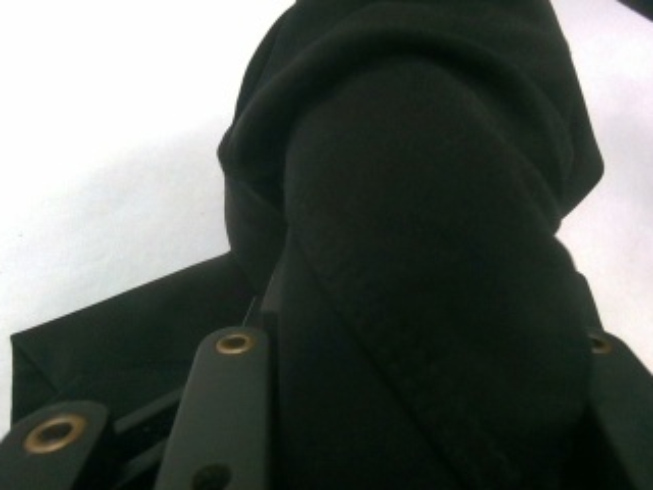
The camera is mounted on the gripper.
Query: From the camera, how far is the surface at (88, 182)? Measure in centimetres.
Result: About 17.8 centimetres
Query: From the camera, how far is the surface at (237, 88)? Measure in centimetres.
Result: About 22.4 centimetres
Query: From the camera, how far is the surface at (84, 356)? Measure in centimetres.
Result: About 13.4 centimetres
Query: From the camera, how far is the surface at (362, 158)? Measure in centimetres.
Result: About 8.0 centimetres
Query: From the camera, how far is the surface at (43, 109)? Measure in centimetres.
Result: About 19.3 centimetres
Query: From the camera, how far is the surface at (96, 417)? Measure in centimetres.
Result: About 6.3 centimetres
